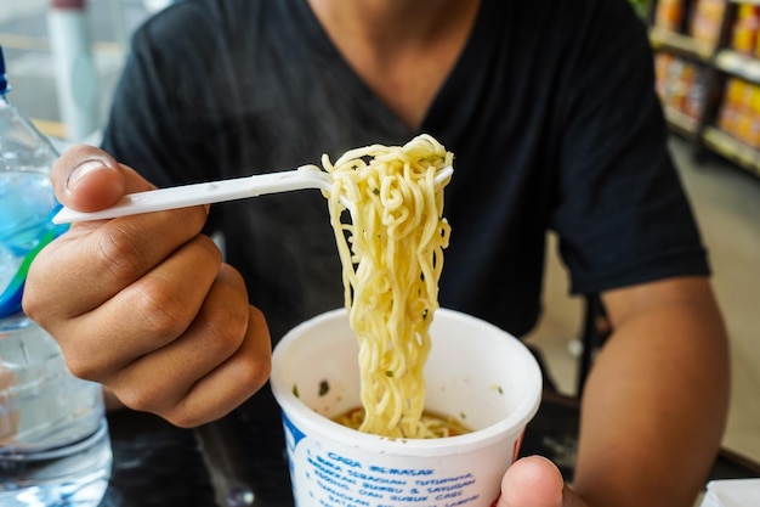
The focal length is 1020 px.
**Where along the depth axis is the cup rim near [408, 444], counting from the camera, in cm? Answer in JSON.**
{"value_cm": 35.6}

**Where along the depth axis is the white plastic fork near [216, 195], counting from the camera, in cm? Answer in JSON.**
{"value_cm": 36.3}

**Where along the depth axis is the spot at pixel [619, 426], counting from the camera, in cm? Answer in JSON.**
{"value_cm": 47.5}

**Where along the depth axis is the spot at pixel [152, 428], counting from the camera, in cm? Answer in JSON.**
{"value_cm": 52.5}

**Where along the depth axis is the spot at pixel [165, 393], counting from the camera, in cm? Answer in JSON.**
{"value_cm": 39.0}

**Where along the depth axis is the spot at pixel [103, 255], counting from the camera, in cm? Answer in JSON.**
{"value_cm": 36.6}

